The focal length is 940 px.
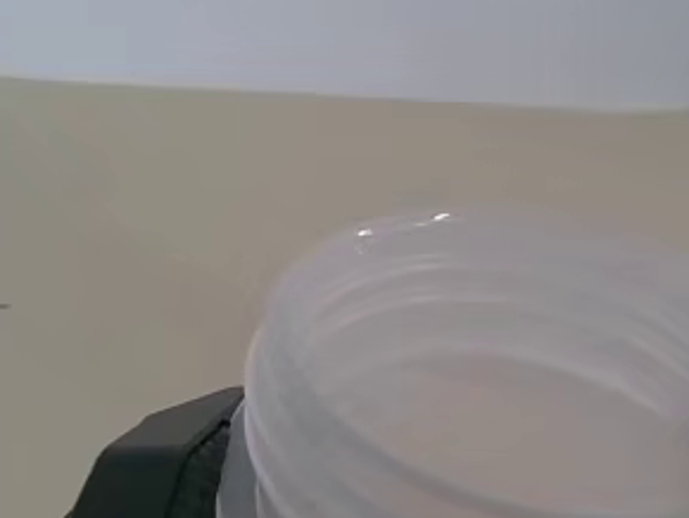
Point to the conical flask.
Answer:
(528, 490)

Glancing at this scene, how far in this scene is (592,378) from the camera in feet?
0.297

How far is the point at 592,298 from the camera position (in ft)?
0.305

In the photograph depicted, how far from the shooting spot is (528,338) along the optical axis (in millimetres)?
94

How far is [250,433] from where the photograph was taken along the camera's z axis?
0.078m

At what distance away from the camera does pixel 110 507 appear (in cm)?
7.0

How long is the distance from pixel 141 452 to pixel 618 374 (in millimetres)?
46

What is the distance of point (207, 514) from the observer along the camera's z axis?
0.245ft

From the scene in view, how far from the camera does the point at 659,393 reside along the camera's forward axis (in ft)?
0.289

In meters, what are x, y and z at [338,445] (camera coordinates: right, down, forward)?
(0.000, 0.014, 0.071)

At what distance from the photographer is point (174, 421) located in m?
0.081

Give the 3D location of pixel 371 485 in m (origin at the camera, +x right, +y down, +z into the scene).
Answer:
(0.002, 0.017, 0.068)
